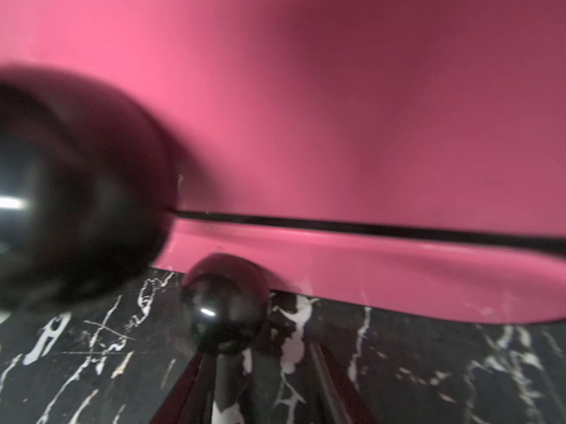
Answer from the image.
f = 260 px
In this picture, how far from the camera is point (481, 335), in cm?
About 9.5 centimeters from the camera.
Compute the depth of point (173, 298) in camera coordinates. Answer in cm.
It's roughly 12.3 centimeters from the lens.
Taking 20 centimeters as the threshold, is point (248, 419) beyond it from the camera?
nope
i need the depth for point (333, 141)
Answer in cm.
Point (333, 141) sits about 4.4 centimeters away.
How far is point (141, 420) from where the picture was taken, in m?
0.099 meters or so.
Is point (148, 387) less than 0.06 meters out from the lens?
nope
